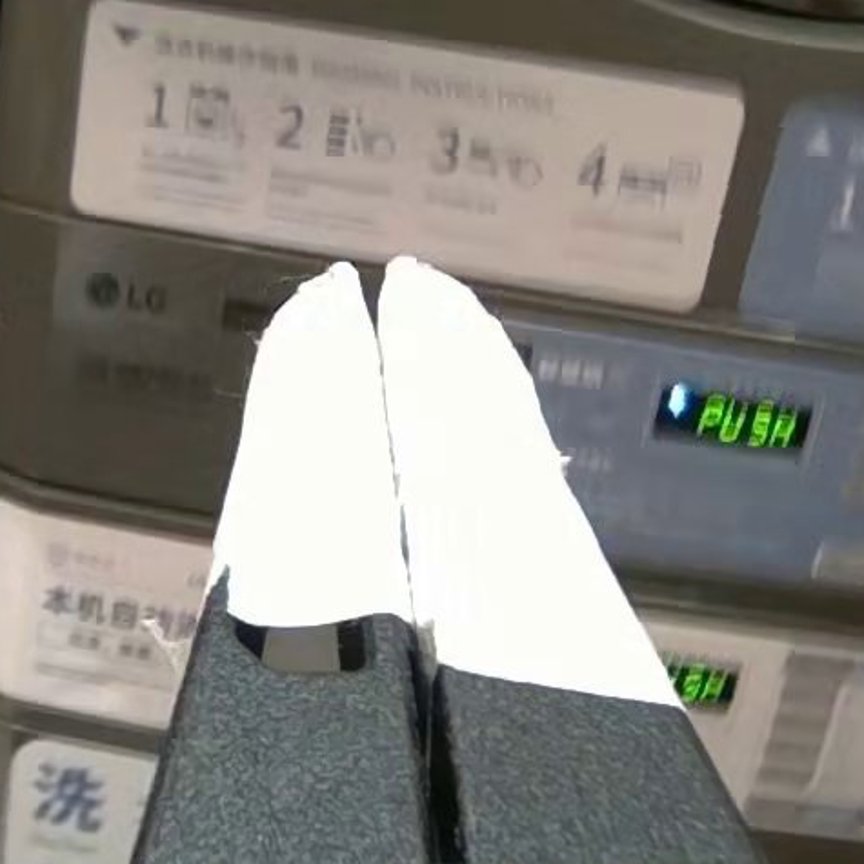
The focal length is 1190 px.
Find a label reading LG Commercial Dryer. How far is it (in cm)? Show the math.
Pixel: (364, 148)
Edges: (80, 108), (722, 201)
Span in the image = sqrt((722 - 80)**2 + (201 - 108)**2) = 649 px
Real span ~ 28.4 cm
Depth = focal length * real span / span in the image = 1190 * 28.4 / 649 = 52.1 cm
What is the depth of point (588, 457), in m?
0.541
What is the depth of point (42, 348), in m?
0.559
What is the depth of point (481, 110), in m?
0.507
